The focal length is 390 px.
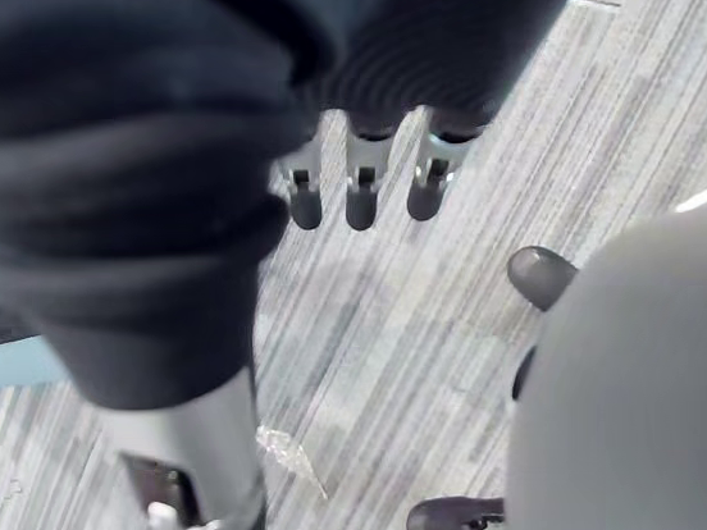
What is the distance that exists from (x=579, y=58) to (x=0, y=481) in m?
1.46

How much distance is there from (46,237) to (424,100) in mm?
61

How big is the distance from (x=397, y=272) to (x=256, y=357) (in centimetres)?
29.1

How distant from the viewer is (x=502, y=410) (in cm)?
51.7

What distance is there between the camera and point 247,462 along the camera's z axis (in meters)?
0.06

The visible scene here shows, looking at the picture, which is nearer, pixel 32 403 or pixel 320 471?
pixel 320 471

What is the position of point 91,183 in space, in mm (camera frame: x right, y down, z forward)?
(-26, -8, 39)

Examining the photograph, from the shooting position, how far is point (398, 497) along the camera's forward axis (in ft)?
1.81

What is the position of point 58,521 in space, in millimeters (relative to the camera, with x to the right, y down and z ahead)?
(-646, 562, 807)

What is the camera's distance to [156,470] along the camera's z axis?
5.5cm

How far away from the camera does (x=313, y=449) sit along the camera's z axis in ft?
2.00

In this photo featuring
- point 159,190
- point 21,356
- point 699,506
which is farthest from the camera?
point 21,356

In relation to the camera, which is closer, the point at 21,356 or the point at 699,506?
the point at 699,506

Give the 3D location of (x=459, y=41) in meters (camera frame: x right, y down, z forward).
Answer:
(0.015, -0.033, 0.058)

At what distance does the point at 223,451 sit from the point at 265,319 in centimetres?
63.0

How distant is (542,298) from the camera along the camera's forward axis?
1.650 feet

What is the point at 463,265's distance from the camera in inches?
21.94

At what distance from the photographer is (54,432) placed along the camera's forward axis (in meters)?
0.84

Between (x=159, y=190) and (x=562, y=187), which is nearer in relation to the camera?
(x=159, y=190)

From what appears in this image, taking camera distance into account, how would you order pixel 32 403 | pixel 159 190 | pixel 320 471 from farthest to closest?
pixel 32 403 → pixel 320 471 → pixel 159 190

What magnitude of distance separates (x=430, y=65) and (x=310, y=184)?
78 mm

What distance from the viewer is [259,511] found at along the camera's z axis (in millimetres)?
70
